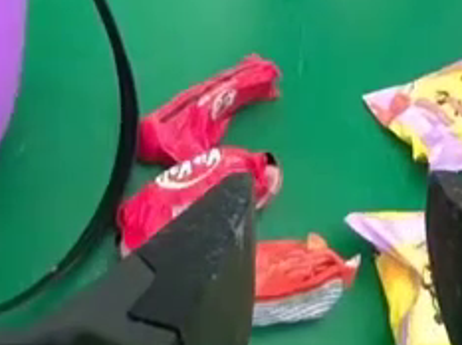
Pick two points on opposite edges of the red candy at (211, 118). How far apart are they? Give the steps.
Physical size ≈ 2.7 cm
Opposite edges: (191, 88), (223, 136)
Size in pixels = √((223 − 191)² + (136 − 88)²) = 58 px
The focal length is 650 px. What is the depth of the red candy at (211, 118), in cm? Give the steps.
Distance = focal length × physical size ÷ size in pixels = 650 × 2.7 ÷ 58 = 30.3 cm
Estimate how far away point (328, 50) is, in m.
0.376
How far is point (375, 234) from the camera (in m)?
0.277
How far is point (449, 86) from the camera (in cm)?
36.6
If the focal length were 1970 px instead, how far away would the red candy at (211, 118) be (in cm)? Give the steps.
Distance = focal length × physical size ÷ size in pixels = 1970 × 2.7 ÷ 58 = 91.7 cm
